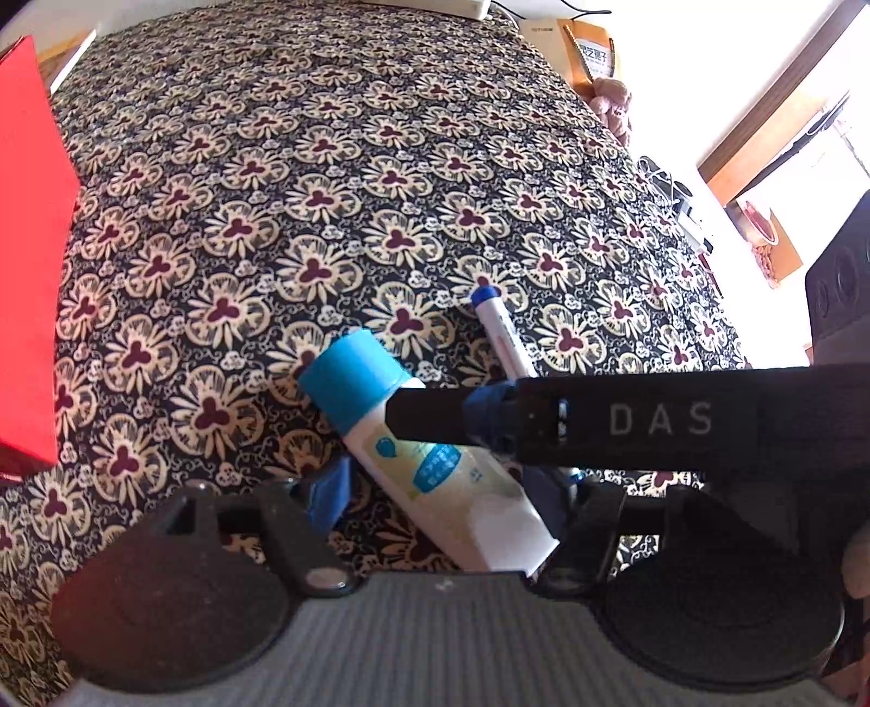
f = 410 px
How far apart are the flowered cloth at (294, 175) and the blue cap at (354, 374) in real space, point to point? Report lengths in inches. About 6 inches
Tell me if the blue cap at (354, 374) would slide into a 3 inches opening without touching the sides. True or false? True
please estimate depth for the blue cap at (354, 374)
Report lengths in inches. About 6 inches
